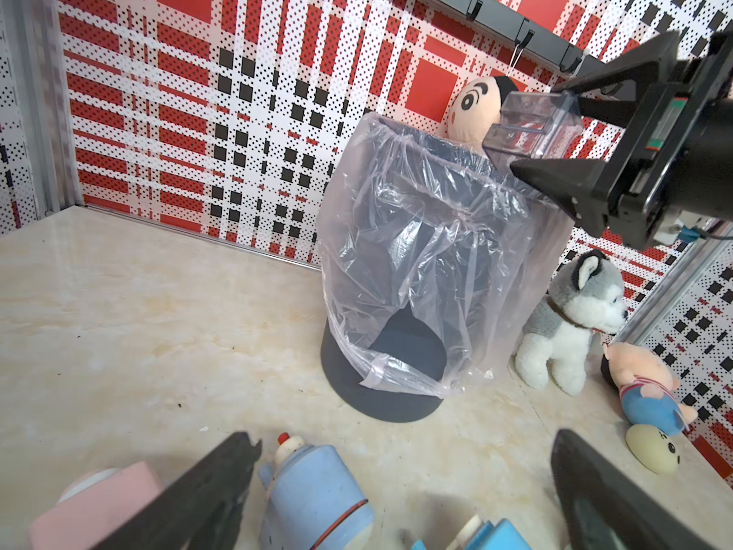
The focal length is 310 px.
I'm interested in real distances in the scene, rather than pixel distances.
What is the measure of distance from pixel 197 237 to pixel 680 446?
3.046ft

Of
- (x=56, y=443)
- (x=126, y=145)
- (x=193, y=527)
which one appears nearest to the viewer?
(x=193, y=527)

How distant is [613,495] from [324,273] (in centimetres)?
26.8

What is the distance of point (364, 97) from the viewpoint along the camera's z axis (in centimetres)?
51.1

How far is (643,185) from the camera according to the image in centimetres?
15.5

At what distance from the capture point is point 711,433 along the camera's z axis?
54.5cm

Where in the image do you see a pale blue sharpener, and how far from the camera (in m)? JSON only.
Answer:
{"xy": [311, 496], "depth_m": 0.216}

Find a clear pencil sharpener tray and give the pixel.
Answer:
(522, 127)

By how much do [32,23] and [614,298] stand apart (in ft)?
2.893

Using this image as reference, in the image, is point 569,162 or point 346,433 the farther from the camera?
point 346,433

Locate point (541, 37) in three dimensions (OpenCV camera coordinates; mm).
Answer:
(255, -322, 419)

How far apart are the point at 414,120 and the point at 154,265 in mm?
458

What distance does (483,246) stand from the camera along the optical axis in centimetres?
23.2

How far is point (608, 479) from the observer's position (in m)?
0.067

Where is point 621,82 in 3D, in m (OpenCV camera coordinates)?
(0.180, -0.127, 0.198)

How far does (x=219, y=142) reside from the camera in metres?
0.549

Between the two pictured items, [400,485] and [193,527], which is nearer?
[193,527]

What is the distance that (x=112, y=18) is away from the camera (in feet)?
1.521

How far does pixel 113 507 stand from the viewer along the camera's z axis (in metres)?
0.195
